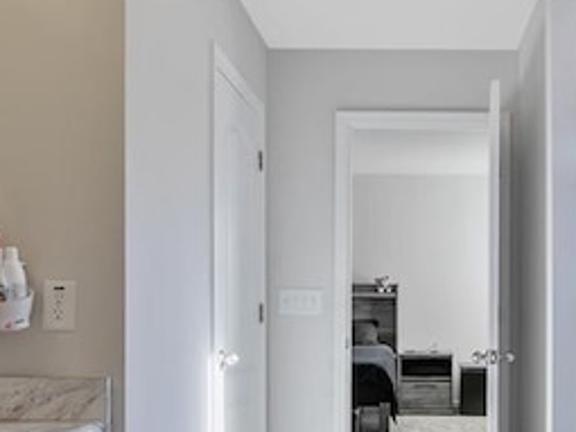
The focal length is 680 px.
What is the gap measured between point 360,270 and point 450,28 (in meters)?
4.74

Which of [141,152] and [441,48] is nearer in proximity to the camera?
[141,152]

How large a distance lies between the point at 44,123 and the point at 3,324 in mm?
522

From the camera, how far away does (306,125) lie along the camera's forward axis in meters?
3.62

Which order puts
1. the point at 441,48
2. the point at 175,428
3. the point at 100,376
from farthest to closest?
the point at 441,48 > the point at 175,428 > the point at 100,376

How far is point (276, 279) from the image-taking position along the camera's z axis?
3.52 meters

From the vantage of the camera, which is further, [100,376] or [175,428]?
[175,428]

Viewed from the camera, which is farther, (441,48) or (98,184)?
(441,48)

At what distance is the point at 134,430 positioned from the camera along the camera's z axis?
1.87 m

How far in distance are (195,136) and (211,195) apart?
0.83 ft

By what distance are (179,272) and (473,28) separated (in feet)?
6.11

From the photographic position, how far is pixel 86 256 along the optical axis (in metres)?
1.88

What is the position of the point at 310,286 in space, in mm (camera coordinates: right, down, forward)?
(128, 365, 3507)

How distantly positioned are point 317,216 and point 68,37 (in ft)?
5.83

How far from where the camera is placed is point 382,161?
23.4ft

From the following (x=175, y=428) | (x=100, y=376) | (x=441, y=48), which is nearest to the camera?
(x=100, y=376)

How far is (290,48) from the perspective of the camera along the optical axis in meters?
3.67

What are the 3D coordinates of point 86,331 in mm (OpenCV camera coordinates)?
(-498, 305, 1861)

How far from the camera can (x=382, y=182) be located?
7.81m

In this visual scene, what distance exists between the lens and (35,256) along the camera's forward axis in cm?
191

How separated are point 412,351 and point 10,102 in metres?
6.09

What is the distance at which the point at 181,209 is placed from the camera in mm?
2349

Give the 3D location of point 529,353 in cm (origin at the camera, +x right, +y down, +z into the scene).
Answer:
(111, 63, 294)
